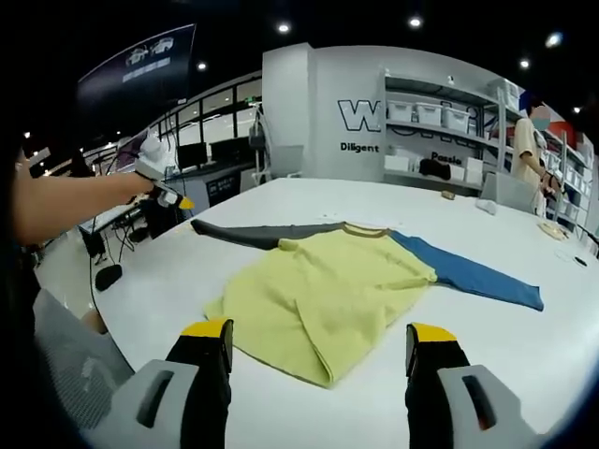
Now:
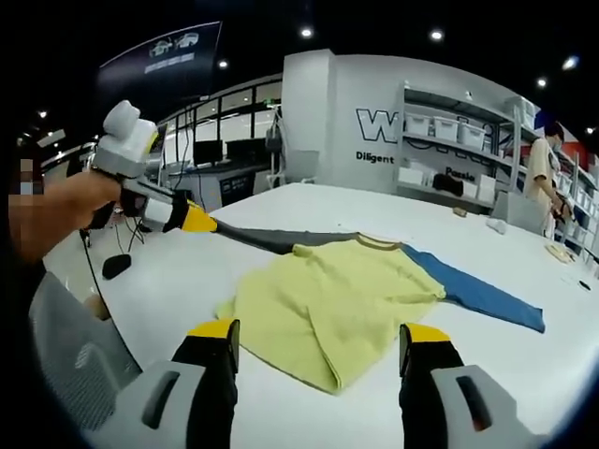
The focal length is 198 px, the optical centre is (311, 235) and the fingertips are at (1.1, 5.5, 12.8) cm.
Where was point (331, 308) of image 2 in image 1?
[319, 300]
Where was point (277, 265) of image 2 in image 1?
[264, 261]
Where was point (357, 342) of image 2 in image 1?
[346, 333]
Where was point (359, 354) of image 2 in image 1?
[350, 345]
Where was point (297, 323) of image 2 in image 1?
[285, 317]
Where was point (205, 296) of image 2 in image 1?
[194, 298]
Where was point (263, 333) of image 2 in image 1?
[253, 330]
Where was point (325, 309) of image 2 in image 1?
[313, 301]
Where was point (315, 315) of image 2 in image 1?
[303, 309]
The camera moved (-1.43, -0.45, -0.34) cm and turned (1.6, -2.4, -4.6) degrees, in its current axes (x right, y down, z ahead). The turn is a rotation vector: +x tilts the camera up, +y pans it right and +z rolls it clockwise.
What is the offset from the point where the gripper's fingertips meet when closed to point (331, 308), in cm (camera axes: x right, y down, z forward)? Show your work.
In image 1: (319, 300)
Lens distortion: small
With the camera's turn undone = (319, 300) rotated by (-1.6, 2.4, 4.6) degrees = (322, 307)
Disparity in x = 322 - 331 = -9 px, too small to triangulate
Estimated depth ~ 28.0 cm
Right of the camera ~ 3.1 cm
Down from the camera ~ 10.9 cm
Offset = (right, down, depth) - fingertips = (3.1, 10.9, 28.0) - (1.1, 5.5, 12.8) = (2.0, 5.4, 15.2) cm
Between the fingers? no
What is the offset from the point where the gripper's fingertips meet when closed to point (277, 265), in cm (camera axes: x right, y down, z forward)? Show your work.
In image 1: (264, 261)
Lens distortion: small
With the camera's turn undone = (264, 261) rotated by (-1.6, 2.4, 4.6) degrees = (270, 263)
Disparity in x = 270 - 277 = -7 px, too small to triangulate
Estimated depth ~ 38.5 cm
Right of the camera ~ -6.7 cm
Down from the camera ~ 6.0 cm
Offset = (right, down, depth) - fingertips = (-6.7, 6.0, 38.5) - (1.1, 5.5, 12.8) = (-7.8, 0.5, 25.7) cm
Between the fingers? no
